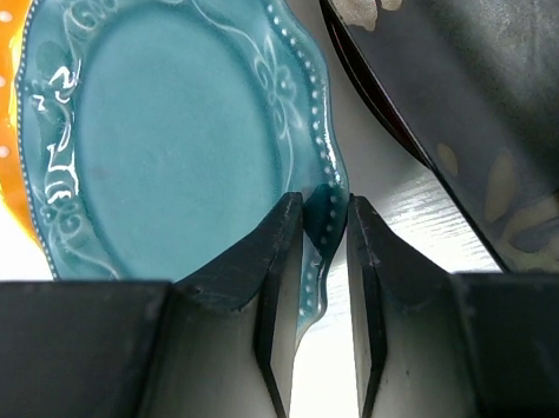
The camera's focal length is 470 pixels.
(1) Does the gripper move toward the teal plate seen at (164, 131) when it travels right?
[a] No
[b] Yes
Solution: [a] No
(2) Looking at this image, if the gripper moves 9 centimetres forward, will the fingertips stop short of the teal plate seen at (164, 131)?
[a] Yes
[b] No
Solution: [b] No
